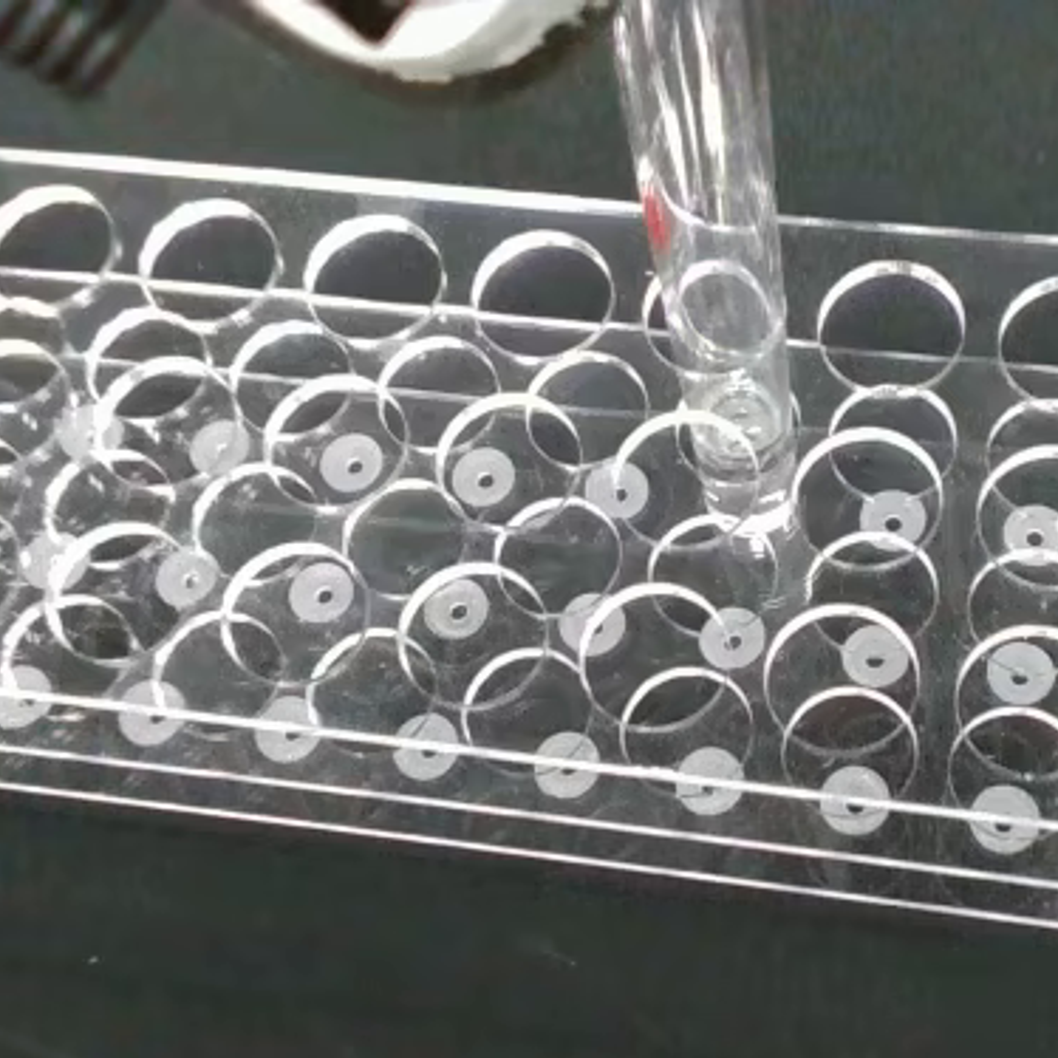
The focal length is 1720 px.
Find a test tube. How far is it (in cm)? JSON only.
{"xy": [702, 267], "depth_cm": 21.6}
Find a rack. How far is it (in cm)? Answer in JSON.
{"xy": [490, 581], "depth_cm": 29.7}
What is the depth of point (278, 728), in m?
0.293
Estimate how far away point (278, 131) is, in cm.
33.6
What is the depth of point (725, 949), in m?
0.280
